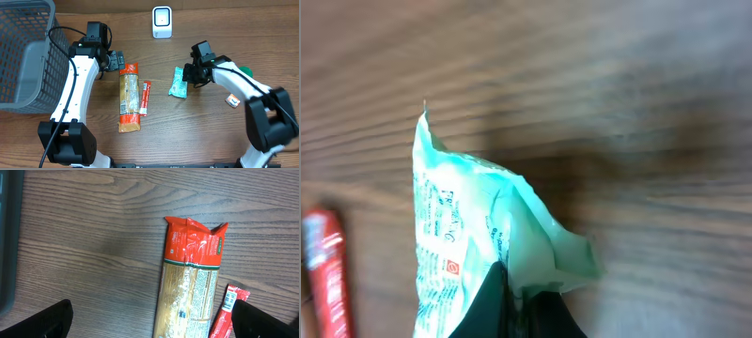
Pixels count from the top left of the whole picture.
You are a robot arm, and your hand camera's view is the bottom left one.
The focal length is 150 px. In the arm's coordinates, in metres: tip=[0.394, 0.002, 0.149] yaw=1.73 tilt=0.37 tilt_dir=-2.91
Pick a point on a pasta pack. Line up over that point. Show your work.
Pasta pack: at (191, 282)
Where the gripper would land: (152, 266)
Error right in the image ≈ 0.056 m
Error up in the image ≈ -0.014 m
Image right, in the arm's axes = (cos(yaw), sin(yaw)) = (cos(1.73), sin(1.73)) = (-0.159, 0.987)
Image up, in the arm's axes = (-sin(yaw), cos(yaw)) = (-0.987, -0.159)
Move = error right · image right + error up · image up = 0.056 · (-0.159, 0.987) + (-0.014) · (-0.987, -0.159) = (0.005, 0.057) m
New position = tip + move = (0.394, 0.002) + (0.005, 0.057) = (0.399, 0.059) m
Distance to move = √(0.005² + 0.057²) = 0.057 m
Already lined up (within 0.02 m)? 0.057 ≥ 0.02, so no
